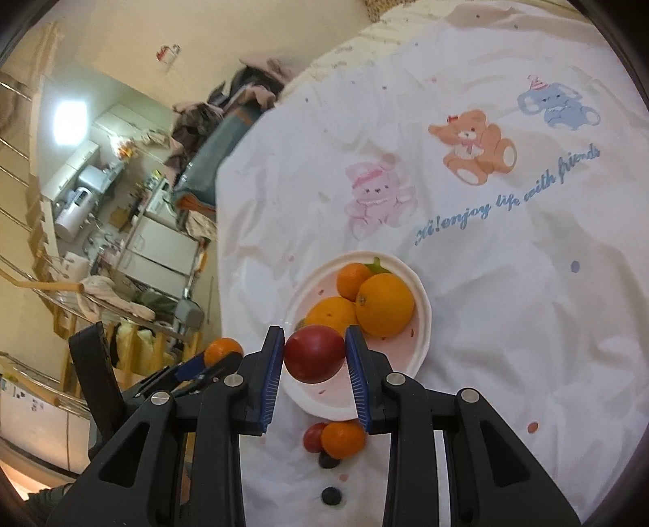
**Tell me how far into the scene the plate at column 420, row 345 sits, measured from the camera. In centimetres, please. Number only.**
20.9

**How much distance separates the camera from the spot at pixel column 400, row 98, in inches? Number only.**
14.5

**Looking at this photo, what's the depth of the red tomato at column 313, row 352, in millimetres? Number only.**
114

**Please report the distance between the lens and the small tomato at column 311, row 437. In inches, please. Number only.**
8.9

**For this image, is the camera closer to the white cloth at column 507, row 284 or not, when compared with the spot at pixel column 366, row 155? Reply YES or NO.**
YES.

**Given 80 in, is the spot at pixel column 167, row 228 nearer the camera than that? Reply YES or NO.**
NO.

